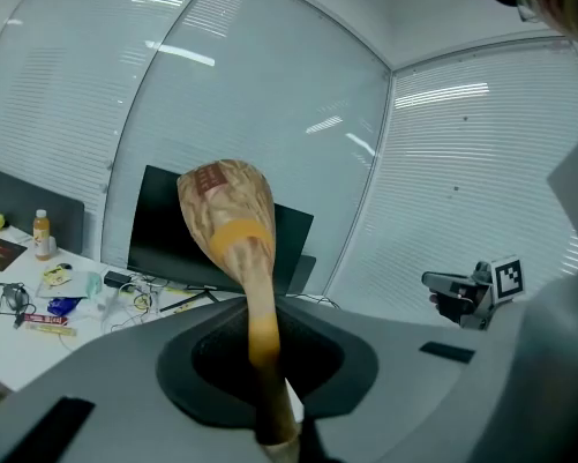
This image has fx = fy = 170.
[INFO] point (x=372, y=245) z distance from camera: 97.0 cm
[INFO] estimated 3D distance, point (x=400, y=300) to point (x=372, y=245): 33.2 cm
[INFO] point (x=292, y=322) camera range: 8.5 cm
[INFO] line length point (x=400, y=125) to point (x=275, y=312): 126.8 cm
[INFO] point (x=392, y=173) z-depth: 92.3 cm
